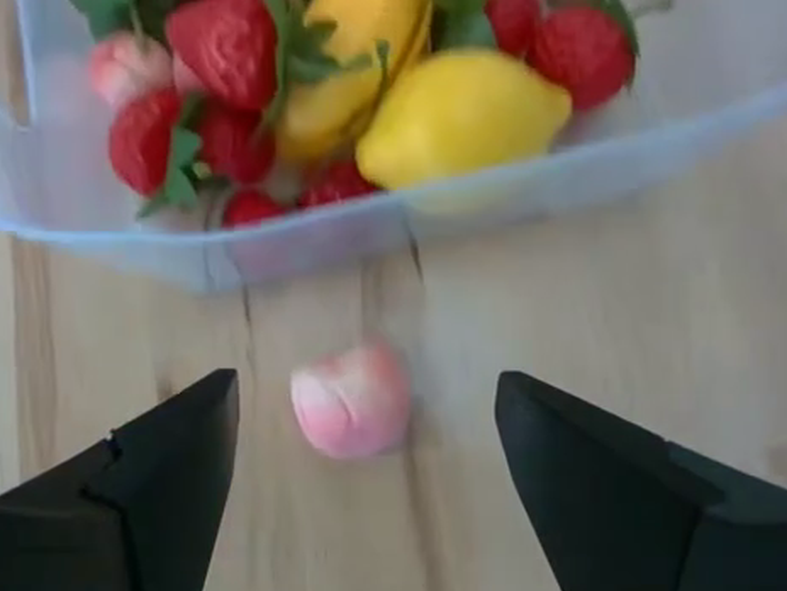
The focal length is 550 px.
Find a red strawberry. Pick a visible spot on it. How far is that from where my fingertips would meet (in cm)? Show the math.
Where the fingertips would meet: pixel (371, 394), depth: about 11.0 cm
Red strawberry: pixel (238, 150), depth: about 14.9 cm
Ahead = object depth - fingertip depth = 14.9 - 11.0 = 3.9 cm
Right of the fingertips: about -3.2 cm
Down from the fingertips: about -5.9 cm
Total distance = sqrt(ahead^2 + right^2 + down^2) = sqrt(3.9^2 + (-3.2)^2 + (-5.9)^2) = 7.8 cm
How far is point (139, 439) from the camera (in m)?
0.074
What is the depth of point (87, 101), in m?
0.194
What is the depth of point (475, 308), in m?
0.173
